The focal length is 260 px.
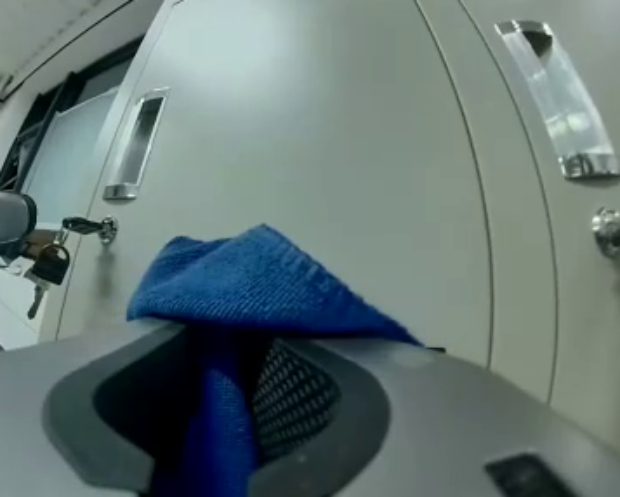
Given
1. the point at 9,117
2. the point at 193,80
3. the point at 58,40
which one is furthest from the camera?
the point at 9,117

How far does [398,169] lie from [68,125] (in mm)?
2873

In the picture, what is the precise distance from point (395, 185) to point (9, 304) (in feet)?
6.609

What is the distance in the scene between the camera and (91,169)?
0.176m

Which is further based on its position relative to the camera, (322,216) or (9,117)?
(9,117)

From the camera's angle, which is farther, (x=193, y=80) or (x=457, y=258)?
(x=193, y=80)

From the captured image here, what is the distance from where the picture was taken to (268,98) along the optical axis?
154 millimetres

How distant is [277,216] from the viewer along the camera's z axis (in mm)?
138

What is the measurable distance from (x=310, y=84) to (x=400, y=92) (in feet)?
0.183

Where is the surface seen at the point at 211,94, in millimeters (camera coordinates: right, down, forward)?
(-70, -116, 166)

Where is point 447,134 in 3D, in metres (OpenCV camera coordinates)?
(0.074, -0.054, 0.130)

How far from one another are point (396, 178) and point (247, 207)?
0.260ft

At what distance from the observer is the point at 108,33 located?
4.693 ft

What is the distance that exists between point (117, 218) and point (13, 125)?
416.7cm

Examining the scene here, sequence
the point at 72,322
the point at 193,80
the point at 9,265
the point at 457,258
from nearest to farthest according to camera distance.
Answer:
the point at 457,258 < the point at 72,322 < the point at 193,80 < the point at 9,265

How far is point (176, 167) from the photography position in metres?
0.157

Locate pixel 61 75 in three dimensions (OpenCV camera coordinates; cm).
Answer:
(-289.7, -203.7, 174.8)

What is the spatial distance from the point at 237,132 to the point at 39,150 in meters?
3.166

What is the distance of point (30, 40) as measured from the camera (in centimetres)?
129.4

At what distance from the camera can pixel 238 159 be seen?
149 millimetres

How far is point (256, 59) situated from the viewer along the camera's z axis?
0.164m

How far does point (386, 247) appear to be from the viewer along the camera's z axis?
0.415 feet

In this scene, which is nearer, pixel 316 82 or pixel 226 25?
pixel 316 82
